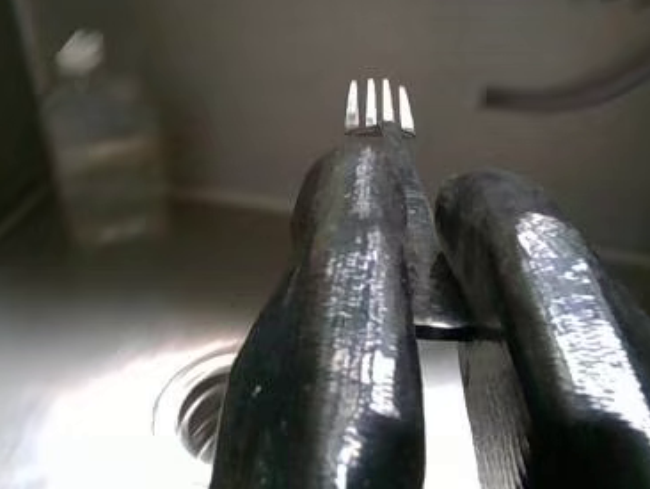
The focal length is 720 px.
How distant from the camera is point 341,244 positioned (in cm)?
6.8

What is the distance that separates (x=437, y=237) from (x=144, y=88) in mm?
508

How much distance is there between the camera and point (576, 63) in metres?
0.444

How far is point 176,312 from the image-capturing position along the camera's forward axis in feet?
1.727

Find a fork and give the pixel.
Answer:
(380, 109)

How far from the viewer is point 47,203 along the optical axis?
616 mm

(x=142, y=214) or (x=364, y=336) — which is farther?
(x=142, y=214)

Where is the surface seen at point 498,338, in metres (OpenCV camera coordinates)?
(0.016, 0.008, 0.067)

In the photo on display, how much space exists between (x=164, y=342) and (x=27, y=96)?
0.237 meters

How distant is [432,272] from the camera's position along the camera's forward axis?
0.083m

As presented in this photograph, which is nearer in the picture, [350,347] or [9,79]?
[350,347]

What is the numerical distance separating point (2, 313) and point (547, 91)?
1.354 ft

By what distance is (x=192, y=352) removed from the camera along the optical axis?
0.494 metres

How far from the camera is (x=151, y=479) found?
41.8 cm

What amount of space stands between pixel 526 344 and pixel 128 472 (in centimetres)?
40.0

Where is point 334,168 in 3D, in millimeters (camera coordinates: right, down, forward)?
(1, -9, 86)

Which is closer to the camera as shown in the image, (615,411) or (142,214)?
(615,411)

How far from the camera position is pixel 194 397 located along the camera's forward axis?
0.464 metres
